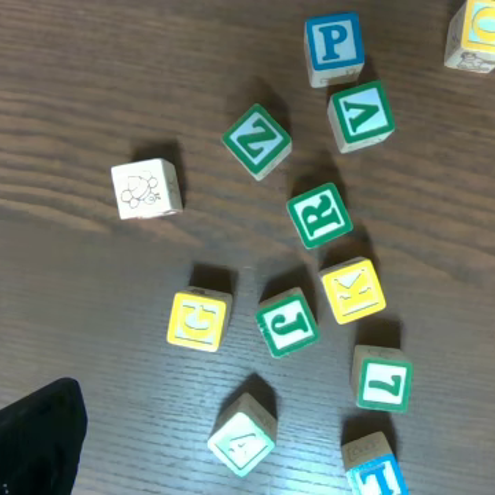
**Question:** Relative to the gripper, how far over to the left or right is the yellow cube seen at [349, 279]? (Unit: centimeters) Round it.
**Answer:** Right: 3 centimeters

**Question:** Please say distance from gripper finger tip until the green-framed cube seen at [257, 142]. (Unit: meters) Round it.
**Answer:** 0.18 meters

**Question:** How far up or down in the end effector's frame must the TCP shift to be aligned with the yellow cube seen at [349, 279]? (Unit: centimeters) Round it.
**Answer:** Down: 6 centimeters

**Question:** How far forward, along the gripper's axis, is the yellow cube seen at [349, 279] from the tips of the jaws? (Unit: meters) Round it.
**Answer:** 0.15 meters

